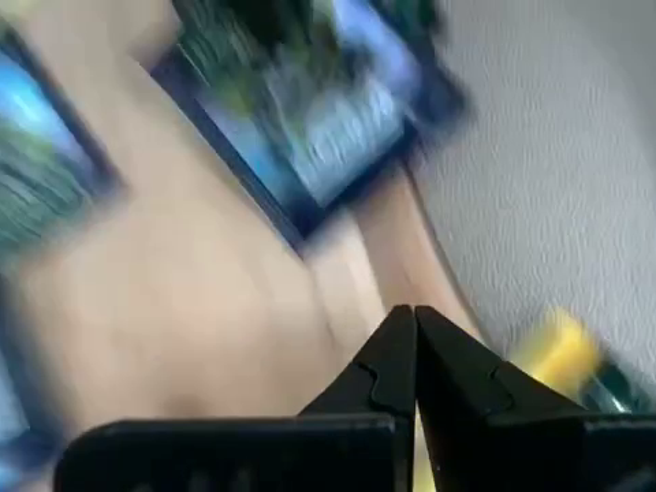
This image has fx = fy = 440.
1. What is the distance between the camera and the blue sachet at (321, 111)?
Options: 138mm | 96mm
138mm
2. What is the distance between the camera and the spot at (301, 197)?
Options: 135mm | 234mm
135mm
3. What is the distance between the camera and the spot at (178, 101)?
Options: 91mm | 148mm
148mm
